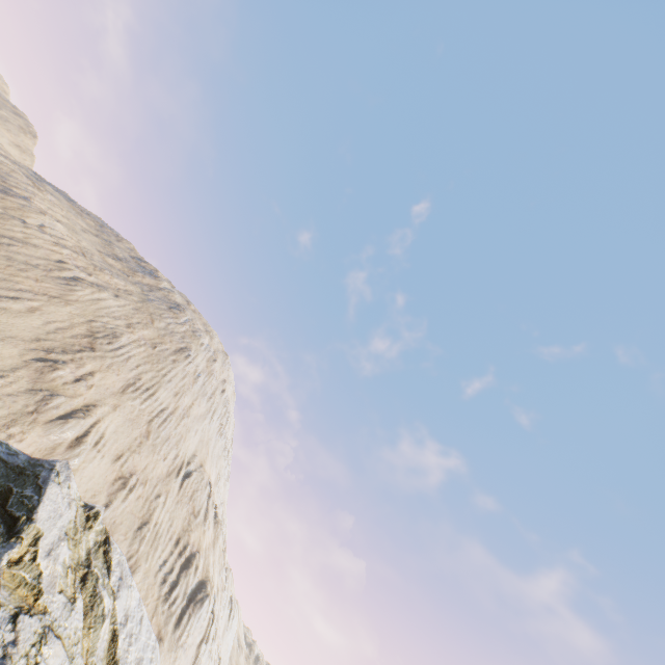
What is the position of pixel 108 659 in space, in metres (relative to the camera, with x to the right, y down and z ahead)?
(-8.68, 12.67, 12.89)

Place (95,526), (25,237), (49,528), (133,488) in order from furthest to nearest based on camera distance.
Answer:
(25,237), (133,488), (95,526), (49,528)

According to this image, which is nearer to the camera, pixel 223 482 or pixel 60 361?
pixel 60 361

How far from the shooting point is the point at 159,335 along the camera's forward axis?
56156 mm

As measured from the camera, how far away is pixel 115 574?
47.9 ft

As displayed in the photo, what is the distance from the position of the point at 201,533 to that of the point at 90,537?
3626 cm

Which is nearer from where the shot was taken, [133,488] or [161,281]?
[133,488]

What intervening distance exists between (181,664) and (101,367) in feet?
102

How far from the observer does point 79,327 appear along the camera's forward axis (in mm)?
39031

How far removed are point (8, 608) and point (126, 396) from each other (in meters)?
35.0

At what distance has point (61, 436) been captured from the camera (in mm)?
28797

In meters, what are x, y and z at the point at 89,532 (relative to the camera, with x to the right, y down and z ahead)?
(-10.71, 8.83, 14.67)

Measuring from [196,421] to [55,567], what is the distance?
49.3 metres

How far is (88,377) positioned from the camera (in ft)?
117

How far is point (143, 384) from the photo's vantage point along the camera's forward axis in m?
45.3

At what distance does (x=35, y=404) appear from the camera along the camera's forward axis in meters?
28.0

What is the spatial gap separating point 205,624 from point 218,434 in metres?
36.1

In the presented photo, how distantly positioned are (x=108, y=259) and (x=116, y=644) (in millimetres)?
61393

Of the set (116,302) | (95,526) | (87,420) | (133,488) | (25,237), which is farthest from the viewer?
(116,302)

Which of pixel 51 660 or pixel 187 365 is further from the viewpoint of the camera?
pixel 187 365

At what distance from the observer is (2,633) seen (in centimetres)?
944

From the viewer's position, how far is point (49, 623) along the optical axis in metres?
10.9

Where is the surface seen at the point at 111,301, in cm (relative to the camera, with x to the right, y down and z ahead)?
(-3156, -438, 4753)
